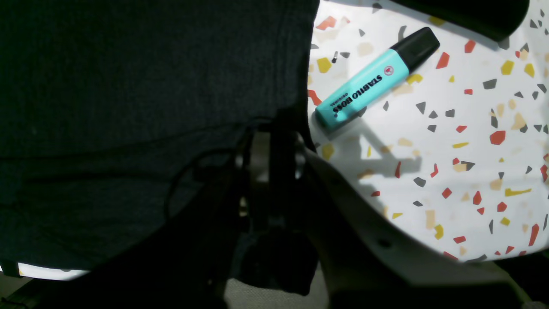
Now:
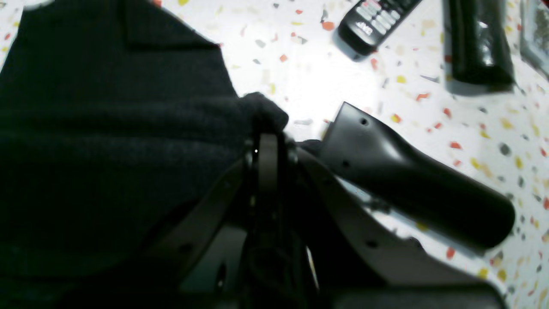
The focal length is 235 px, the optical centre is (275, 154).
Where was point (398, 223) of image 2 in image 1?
[405, 22]
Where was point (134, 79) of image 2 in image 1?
out of view
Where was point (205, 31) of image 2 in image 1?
out of view
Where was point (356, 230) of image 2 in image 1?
on the gripper
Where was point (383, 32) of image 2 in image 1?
out of view
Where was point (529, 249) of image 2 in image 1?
out of view
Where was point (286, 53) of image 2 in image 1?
out of view
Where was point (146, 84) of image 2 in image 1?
out of view
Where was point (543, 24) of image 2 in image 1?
out of view
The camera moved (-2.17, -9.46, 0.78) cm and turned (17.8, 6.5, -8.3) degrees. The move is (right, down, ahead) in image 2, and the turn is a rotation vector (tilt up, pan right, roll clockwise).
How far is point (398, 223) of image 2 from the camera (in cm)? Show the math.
Same point in image 1: (405, 22)
Lens distortion: small
Without the rotation = (405, 22) rotated by (-17.8, -6.5, 8.3) degrees = (371, 125)
Disparity in y = 125 - 223 = -98 px
Pixels from centre = 125 - 154 = -29 px
Depth = (focal length × move down - pixels from centre × move ahead) / disparity = (235 × (-9.46) - (-29) × 0.78) / (-98) = (-2223.1 - (-22.62)) / (-98) = -2200.48 / (-98) = 22.5 cm
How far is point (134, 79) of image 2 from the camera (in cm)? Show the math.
Same point in image 1: out of view, so can't triangulate
Depth by eye ≈ 18.7 cm
